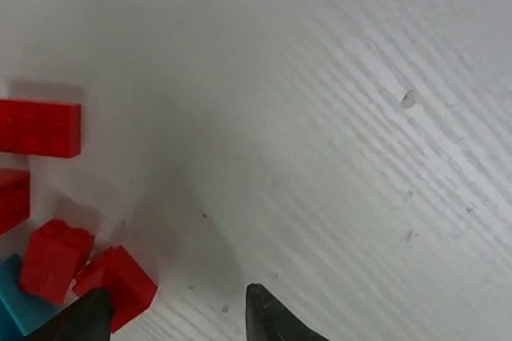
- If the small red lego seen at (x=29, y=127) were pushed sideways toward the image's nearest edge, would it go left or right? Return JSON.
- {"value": "left"}
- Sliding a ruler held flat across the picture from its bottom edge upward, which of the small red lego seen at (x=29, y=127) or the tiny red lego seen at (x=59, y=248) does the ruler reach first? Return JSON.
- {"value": "the tiny red lego"}
